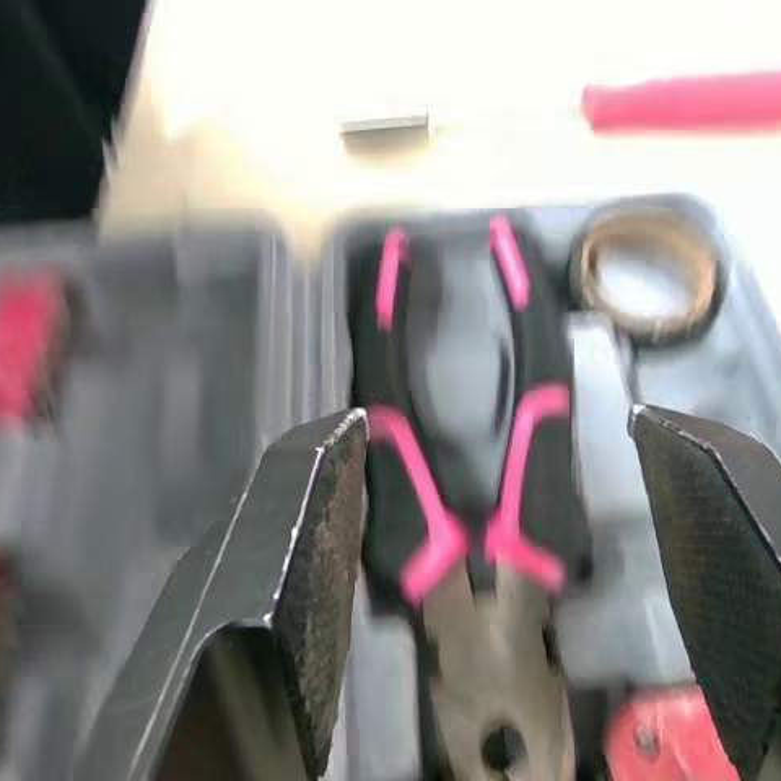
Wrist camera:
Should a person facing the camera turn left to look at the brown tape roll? yes
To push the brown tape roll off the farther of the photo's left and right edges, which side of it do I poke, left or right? right
